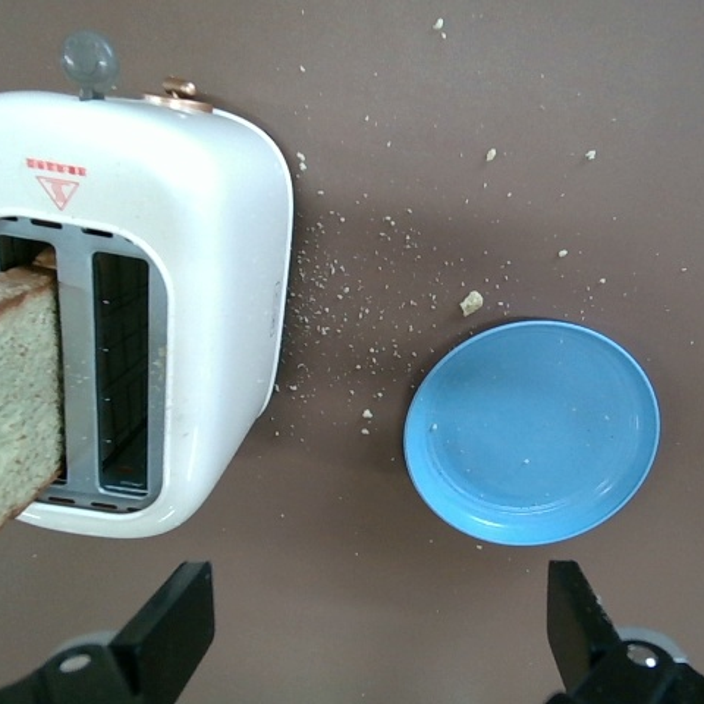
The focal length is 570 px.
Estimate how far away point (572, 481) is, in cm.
47.4
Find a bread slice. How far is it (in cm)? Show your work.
Pixel: (5, 439)
Endpoints: (3, 273), (3, 524)
Size in the image = 524 - 273 = 251 px
Physical size: about 11.2 cm
Depth = focal length * physical size / size in the image = 570 * 11.2 / 251 = 25.4 cm
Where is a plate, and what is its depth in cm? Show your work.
Pixel: (533, 429)
Endpoints: (405, 432), (659, 432)
Size in the image = 659 - 405 = 254 px
Physical size: about 19.6 cm
Depth = focal length * physical size / size in the image = 570 * 19.6 / 254 = 44.0 cm
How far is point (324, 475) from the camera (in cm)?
47.9
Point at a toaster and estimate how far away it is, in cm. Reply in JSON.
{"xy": [157, 197], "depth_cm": 24.0}
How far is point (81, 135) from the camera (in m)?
0.230
